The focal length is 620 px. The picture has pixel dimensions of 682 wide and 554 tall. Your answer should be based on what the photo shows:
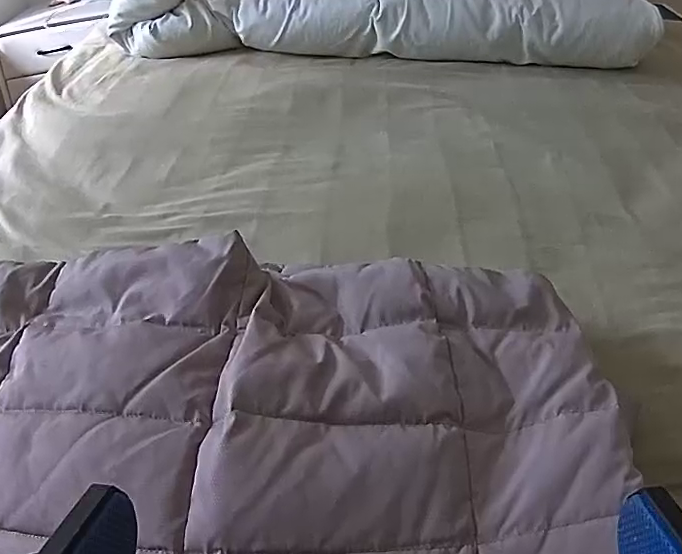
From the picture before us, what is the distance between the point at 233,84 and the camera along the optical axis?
2.971 ft

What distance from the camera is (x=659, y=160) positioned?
70.3 cm

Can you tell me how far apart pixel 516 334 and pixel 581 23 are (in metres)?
0.732

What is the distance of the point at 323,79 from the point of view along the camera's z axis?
910mm

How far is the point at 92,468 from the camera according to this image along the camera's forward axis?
0.922 feet

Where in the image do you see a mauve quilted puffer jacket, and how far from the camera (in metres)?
[254, 515], 0.262 metres

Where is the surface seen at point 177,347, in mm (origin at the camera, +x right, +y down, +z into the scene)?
(-95, 40, 346)

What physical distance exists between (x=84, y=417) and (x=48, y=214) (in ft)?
1.351

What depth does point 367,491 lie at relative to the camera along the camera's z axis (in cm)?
27.8

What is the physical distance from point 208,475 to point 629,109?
81.2cm

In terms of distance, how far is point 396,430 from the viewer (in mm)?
306

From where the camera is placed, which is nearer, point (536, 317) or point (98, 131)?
point (536, 317)

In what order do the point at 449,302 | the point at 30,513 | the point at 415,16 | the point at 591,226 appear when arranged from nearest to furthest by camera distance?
the point at 30,513
the point at 449,302
the point at 591,226
the point at 415,16

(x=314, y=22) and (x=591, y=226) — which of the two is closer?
(x=591, y=226)

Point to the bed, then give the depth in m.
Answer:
(594, 195), 0.643 m

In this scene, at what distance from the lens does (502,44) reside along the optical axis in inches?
36.83

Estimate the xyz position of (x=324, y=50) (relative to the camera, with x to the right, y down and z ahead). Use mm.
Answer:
(-31, -383, 993)

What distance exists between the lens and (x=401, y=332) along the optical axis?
36.3 cm

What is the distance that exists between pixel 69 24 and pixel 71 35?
1.43 inches
